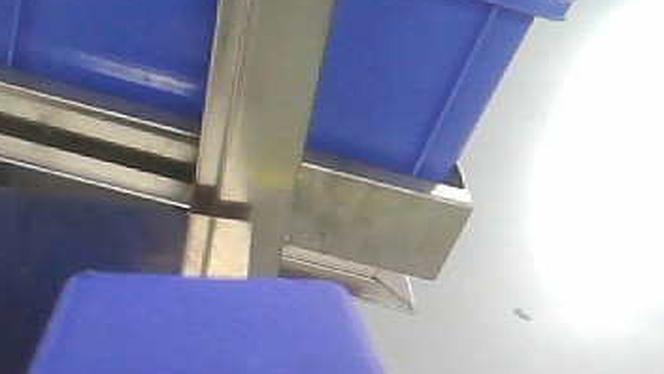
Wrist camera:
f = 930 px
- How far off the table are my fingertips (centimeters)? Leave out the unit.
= 22.9
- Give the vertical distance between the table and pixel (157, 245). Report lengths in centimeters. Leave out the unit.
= 0.0
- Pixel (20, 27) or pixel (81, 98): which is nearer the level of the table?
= pixel (81, 98)
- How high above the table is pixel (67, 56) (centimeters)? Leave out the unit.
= 5.4
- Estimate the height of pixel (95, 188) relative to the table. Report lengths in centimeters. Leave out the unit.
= 0.0
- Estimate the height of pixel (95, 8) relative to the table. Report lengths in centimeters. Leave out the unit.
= 8.9
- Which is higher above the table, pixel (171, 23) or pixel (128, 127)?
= pixel (171, 23)
